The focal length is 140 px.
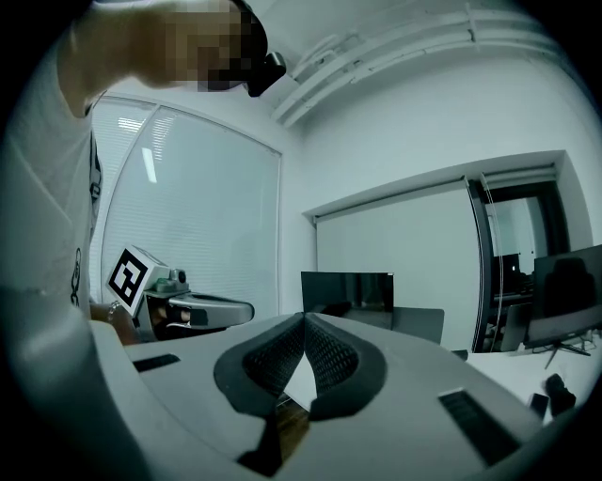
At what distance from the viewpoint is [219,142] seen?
0.973 m

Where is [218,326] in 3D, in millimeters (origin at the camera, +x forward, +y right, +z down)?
(131, -93, 95)

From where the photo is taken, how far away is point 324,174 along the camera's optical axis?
1333 mm

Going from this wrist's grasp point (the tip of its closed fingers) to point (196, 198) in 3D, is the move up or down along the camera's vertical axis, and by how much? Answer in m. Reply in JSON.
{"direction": "up", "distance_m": 0.356}

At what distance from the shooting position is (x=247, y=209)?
113.9 centimetres

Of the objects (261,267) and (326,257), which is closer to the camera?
(261,267)

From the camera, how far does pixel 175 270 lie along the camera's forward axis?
0.163 meters

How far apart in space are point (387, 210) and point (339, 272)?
64.2 cm

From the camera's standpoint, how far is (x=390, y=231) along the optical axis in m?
0.995

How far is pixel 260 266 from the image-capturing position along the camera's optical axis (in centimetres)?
116.0

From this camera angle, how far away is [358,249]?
1.178m

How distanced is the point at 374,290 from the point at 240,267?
0.949m

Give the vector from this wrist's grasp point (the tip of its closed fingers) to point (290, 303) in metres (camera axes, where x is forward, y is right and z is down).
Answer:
(1.180, -0.111, 0.545)

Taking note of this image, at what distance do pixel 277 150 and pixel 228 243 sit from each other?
1.112 metres

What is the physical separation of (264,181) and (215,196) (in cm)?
49.1

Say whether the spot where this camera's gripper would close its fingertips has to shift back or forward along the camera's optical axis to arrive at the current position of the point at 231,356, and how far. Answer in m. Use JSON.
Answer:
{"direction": "back", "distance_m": 0.058}

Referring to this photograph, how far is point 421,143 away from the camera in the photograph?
0.710m

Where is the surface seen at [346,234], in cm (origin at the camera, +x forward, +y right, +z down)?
(127.8, 40.5, -6.2)

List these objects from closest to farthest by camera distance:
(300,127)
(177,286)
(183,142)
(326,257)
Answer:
(177,286), (183,142), (326,257), (300,127)

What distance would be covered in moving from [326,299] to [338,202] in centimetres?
82.3

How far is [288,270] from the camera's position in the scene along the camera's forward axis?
52.17 inches

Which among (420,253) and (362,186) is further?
(362,186)

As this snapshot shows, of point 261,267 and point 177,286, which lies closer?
point 177,286

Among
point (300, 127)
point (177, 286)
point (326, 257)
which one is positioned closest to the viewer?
point (177, 286)

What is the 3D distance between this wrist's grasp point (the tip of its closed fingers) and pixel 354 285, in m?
0.811

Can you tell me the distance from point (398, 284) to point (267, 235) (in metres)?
1.132

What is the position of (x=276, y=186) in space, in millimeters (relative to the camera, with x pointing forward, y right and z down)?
(1362, -266, -549)
